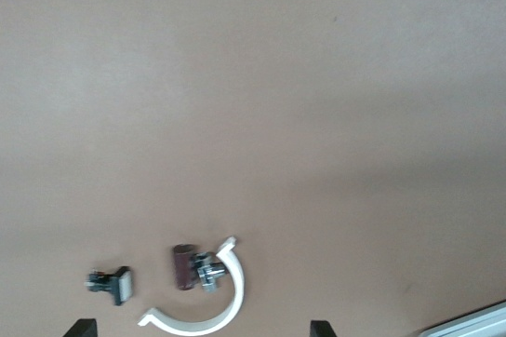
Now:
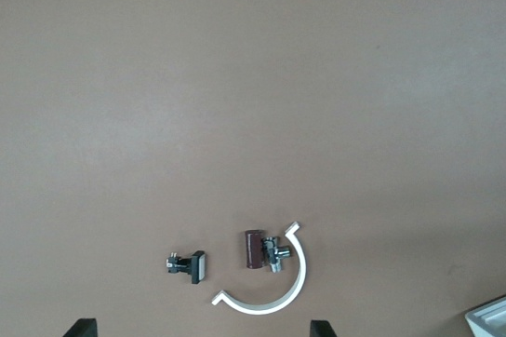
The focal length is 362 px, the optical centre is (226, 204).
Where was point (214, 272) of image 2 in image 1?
[142, 288]
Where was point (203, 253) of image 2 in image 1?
[127, 270]
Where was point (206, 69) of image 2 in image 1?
[113, 48]
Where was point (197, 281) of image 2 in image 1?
[120, 303]
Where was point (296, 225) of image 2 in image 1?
[231, 242]
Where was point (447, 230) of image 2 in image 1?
[408, 246]
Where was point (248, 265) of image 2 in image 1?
[178, 285]
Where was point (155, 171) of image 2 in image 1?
[64, 177]
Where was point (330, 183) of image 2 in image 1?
[273, 193]
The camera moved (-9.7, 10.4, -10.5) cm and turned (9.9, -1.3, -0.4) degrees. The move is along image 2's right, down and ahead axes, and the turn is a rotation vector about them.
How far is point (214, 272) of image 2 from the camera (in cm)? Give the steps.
Match in image 1: (142, 288)
Lens distortion: small
Corrected for the turn = (142, 288) rotated by (-9.9, 1.3, 0.4) degrees = (145, 356)
Parallax in y = 356 - 272 = 84 px
Pixels from centre = 356 - 204 = 152 px
Depth = (focal length × move down - pixels from centre × move ahead) / parallax = (362 × 10.4 - 152 × (-10.5)) / 84 = (3764.8 - (-1596)) / 84 = 5360.8 / 84 = 63.8 cm
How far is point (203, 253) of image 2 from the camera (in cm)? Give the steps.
Match in image 1: (127, 270)
Lens distortion: small
Corrected for the turn = (127, 270) rotated by (-9.9, 1.3, 0.4) degrees = (131, 336)
Parallax in y = 336 - 253 = 83 px
Pixels from centre = 336 - 204 = 132 px
Depth = (focal length × move down - pixels from centre × move ahead) / parallax = (362 × 10.4 - 132 × (-10.5)) / 83 = (3764.8 - (-1386)) / 83 = 5150.8 / 83 = 62.1 cm
